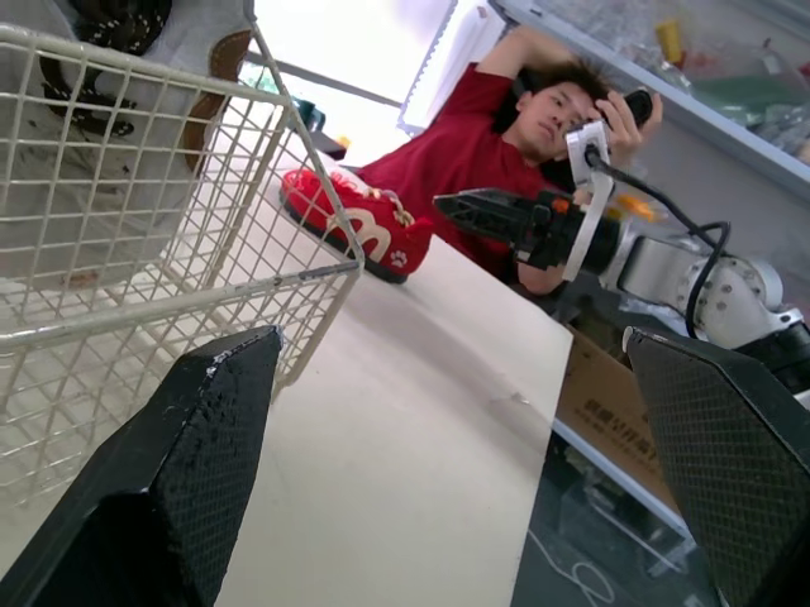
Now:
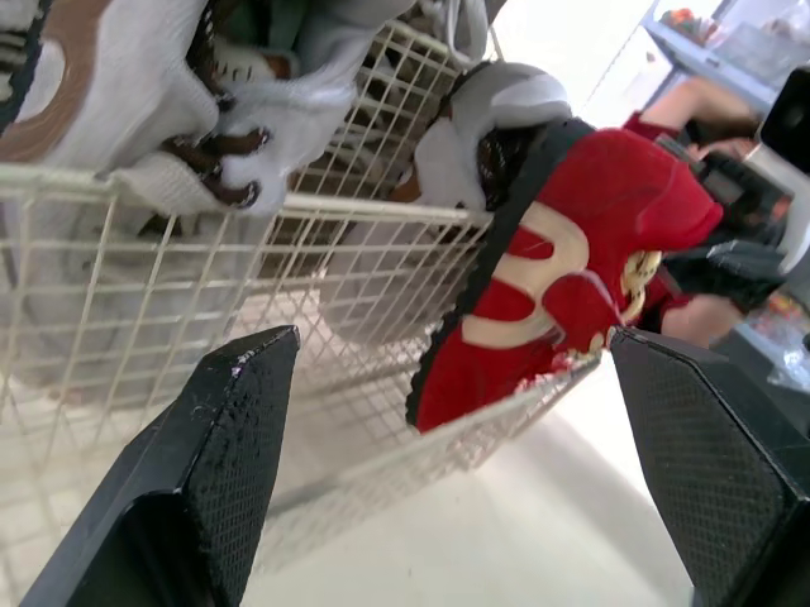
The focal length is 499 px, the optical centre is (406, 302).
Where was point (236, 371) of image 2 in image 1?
on the gripper
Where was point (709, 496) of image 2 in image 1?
on the gripper
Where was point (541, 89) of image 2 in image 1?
out of view
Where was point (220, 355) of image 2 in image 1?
on the gripper
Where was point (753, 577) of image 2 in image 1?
on the gripper
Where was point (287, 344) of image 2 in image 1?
on the gripper
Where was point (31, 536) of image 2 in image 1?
out of view
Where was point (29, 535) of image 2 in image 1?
out of view
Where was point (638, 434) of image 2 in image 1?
on the gripper
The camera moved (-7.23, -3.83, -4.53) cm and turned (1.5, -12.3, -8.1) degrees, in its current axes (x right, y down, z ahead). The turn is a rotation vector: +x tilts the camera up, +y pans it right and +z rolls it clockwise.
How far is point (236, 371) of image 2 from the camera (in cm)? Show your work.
Match in image 1: it moves with the camera, so can't triangulate
Depth by eye ≈ 7.3 cm
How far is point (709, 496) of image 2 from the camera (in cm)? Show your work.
Match in image 1: it moves with the camera, so can't triangulate
Depth by eye ≈ 6.8 cm
